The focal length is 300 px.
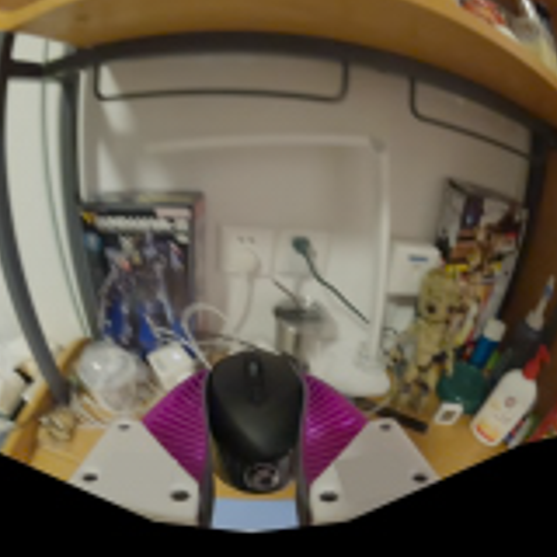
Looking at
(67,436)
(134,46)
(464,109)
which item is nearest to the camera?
(134,46)

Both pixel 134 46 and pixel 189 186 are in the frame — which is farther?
pixel 189 186

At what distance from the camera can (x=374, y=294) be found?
0.484 metres

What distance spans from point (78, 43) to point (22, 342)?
670 mm

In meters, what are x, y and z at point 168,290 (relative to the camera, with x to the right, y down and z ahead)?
(-0.171, 0.021, 0.456)

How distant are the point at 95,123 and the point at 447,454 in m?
0.813

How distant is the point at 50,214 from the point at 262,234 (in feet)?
1.323

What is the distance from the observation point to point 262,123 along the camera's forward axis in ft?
1.376

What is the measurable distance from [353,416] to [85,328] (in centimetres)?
63.0

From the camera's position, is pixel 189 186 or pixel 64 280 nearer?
pixel 189 186

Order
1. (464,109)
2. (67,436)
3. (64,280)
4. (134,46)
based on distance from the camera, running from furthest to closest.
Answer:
(64,280) > (464,109) > (67,436) > (134,46)

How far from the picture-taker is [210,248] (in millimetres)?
512

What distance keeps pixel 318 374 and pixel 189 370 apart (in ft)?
0.740

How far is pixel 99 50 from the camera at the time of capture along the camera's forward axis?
23.4 centimetres

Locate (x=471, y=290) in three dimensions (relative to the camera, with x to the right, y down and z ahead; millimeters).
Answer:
(371, 30, 497)

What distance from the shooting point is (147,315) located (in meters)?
0.477

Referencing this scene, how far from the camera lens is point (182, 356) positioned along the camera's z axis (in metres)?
0.476

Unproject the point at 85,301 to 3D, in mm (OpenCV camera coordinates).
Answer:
(-368, 50, 501)

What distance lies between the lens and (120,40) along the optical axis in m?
0.232

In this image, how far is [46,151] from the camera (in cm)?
38.5

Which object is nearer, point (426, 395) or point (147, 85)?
point (147, 85)

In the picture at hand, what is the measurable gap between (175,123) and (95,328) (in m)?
0.429

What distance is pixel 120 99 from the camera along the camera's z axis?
282 millimetres
